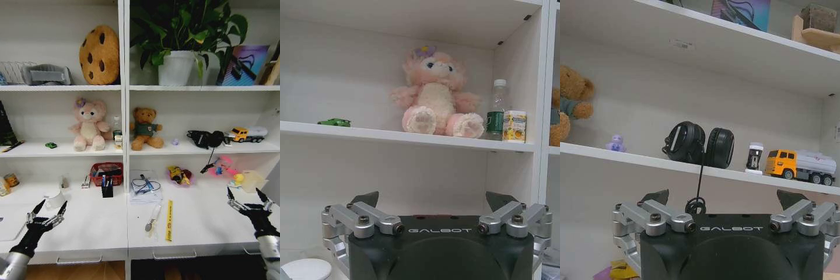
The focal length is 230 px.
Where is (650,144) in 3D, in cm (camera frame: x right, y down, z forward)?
(-14.9, 1.5, 70.2)

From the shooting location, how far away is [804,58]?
1.944 ft

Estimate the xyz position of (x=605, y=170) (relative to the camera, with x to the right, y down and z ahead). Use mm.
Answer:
(-269, 86, 666)

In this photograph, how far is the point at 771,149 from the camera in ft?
2.518

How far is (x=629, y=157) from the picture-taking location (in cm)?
45.4

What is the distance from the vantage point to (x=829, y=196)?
0.705 metres

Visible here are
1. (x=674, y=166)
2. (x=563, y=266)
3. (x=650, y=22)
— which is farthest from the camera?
(x=563, y=266)

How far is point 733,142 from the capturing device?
21.85 inches

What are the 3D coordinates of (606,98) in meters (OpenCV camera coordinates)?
(-0.277, -0.123, 0.696)

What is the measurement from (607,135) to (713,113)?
32.9cm

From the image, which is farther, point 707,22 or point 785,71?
point 785,71

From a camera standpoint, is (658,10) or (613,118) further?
(613,118)

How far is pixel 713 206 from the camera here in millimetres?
706

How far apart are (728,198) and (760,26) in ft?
1.682

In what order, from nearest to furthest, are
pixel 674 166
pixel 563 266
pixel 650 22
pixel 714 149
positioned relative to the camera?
pixel 674 166
pixel 714 149
pixel 650 22
pixel 563 266

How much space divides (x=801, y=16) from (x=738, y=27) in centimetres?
31.5

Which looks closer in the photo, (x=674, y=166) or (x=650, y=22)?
(x=674, y=166)

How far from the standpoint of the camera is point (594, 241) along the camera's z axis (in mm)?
638

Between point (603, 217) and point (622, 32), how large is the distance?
510 millimetres

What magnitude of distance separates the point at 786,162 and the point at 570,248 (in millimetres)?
631

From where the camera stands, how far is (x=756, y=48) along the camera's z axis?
59.1cm

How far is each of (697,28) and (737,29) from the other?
97mm

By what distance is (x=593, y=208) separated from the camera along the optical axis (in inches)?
25.51
